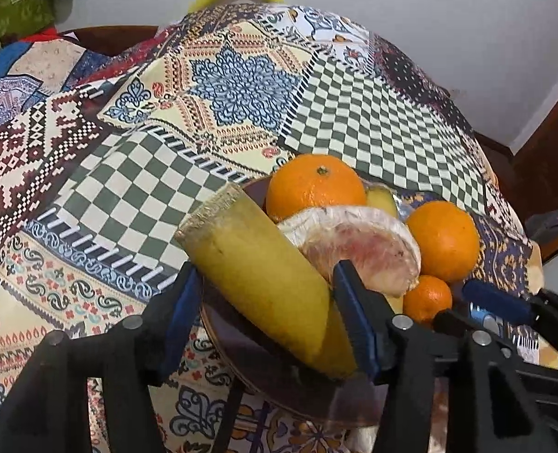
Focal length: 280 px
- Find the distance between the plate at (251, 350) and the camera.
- Somewhere near 5.2 in.
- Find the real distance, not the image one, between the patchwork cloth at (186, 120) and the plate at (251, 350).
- It comes to 7.5 in.
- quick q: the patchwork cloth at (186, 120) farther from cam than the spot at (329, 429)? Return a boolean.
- true
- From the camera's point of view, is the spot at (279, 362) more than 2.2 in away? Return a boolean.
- true
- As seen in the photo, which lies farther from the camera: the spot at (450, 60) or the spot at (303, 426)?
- It would be the spot at (450, 60).
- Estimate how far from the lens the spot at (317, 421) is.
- The spot at (317, 421) sits about 4.3 in away.
